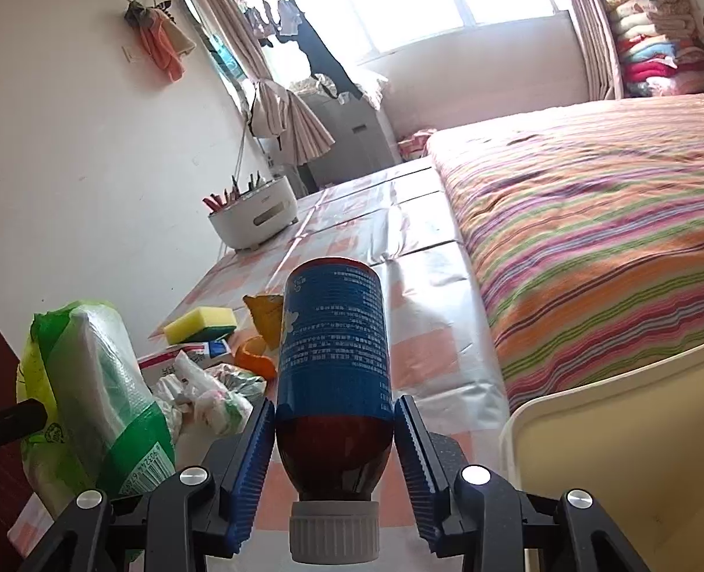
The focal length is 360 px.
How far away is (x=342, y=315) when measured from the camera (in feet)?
0.41

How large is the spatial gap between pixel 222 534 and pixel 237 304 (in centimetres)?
51.8

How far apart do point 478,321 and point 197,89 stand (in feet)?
5.08

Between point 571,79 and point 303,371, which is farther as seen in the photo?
point 571,79

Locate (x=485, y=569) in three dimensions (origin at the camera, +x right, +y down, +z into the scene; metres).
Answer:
(0.025, 0.050, 0.046)

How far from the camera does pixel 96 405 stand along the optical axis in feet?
0.36

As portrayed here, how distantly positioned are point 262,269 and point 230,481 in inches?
23.67

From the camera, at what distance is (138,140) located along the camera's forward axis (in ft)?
3.06

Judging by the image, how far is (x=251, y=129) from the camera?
1667 millimetres

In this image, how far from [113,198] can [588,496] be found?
1.07 meters

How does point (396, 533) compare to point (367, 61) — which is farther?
point (367, 61)

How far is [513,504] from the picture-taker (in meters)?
0.06

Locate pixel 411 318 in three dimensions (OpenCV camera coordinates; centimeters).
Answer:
(5.6, 3.0, 32.9)

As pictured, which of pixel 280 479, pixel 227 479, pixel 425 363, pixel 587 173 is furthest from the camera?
pixel 587 173

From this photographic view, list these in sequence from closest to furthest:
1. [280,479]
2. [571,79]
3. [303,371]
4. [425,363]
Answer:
[303,371] → [280,479] → [425,363] → [571,79]

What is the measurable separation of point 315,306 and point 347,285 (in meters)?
0.01

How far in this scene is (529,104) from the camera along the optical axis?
7.321 ft

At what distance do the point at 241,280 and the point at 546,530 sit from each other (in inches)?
25.44

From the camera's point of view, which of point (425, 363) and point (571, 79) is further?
point (571, 79)

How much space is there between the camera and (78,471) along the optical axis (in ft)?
0.43

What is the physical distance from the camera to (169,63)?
1.05 metres

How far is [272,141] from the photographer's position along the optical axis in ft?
6.21

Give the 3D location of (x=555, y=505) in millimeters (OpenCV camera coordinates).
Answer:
(53, 54, 68)
